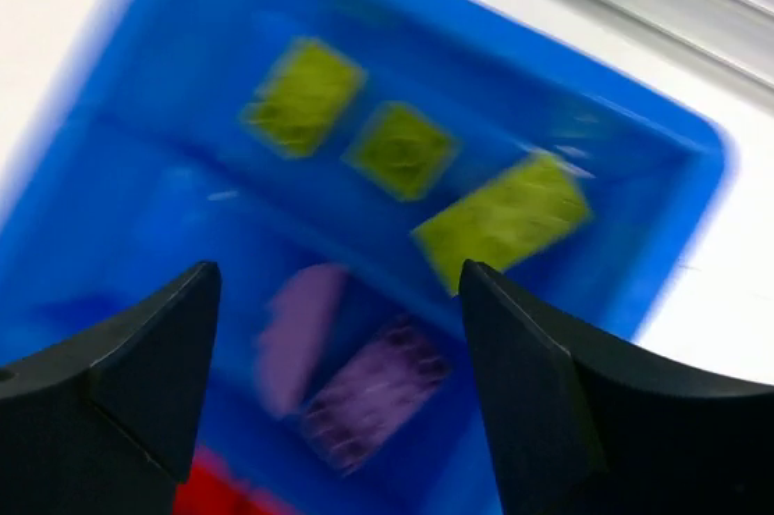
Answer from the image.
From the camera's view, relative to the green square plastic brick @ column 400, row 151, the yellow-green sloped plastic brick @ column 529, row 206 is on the right.
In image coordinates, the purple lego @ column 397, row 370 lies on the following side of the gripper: right.
